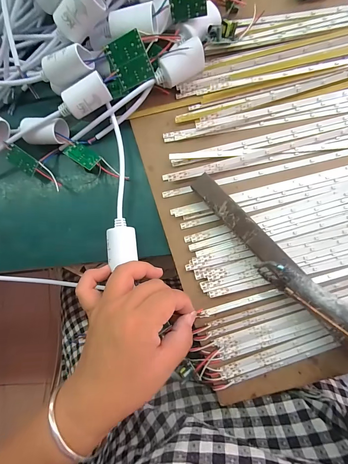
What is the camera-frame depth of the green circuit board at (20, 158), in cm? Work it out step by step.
Opposite edges: (7, 149), (36, 169)
Real size across the view ≈ 3.8 cm
Size in pixels = sqrt((36 - 7)^2 + (169 - 149)^2) = 35 px
Focal length ≈ 260 px
Depth = focal length * real size / size in pixels = 260 * 3.8 / 35 = 28.2 cm
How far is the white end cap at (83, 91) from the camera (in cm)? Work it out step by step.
Opposite edges: (66, 108), (105, 84)
Real size across the view ≈ 4.5 cm
Size in pixels = sqrt((105 - 66)^2 + (108 - 84)^2) = 46 px
Depth = focal length * real size / size in pixels = 260 * 4.5 / 46 = 25.4 cm
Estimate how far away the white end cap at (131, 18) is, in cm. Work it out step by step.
Opposite edges: (108, 24), (153, 18)
Real size across the view ≈ 4.4 cm
Size in pixels = sqrt((153 - 108)^2 + (24 - 18)^2) = 45 px
Depth = focal length * real size / size in pixels = 260 * 4.4 / 45 = 25.4 cm
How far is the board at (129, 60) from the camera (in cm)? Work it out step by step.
Opposite edges: (118, 37), (137, 86)
Real size across the view ≈ 5.2 cm
Size in pixels = sqrt((137 - 118)^2 + (86 - 37)^2) = 53 px
Depth = focal length * real size / size in pixels = 260 * 5.2 / 53 = 25.5 cm
